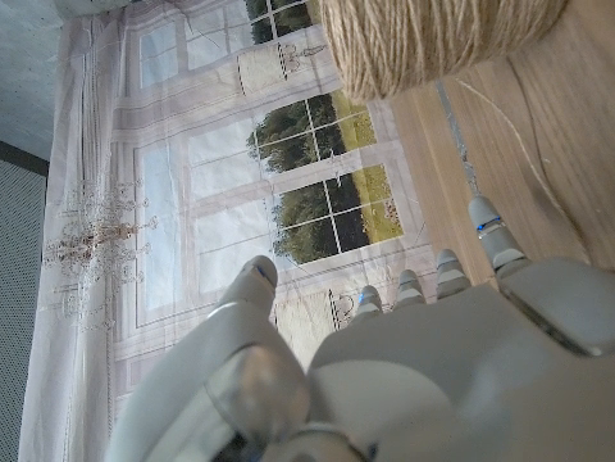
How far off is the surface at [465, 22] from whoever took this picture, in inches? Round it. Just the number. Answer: 5
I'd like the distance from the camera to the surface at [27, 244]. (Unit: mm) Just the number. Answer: 1357
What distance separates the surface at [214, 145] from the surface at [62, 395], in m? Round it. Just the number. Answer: 0.54
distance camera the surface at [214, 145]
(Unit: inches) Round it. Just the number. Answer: 27
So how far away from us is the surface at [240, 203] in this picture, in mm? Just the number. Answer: 626
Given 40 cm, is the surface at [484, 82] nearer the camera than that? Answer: yes
